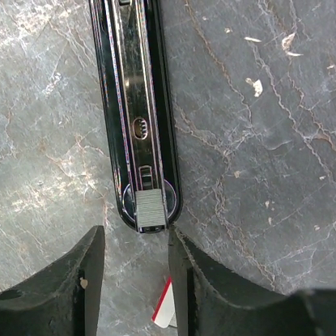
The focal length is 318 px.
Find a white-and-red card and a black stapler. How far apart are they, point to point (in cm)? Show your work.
White-and-red card: at (162, 304), depth ≈ 18.8 cm
Black stapler: at (140, 121), depth ≈ 14.1 cm
Difference across the image ≈ 9.8 cm
Depth difference = 18.8 - 14.1 = 4.7 cm
Straight-line distance = √(difference across the image² + depth difference²) = √(9.8² + 4.7²) = 10.9 cm
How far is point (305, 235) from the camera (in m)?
0.187
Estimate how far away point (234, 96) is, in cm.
16.3
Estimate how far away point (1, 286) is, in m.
0.197
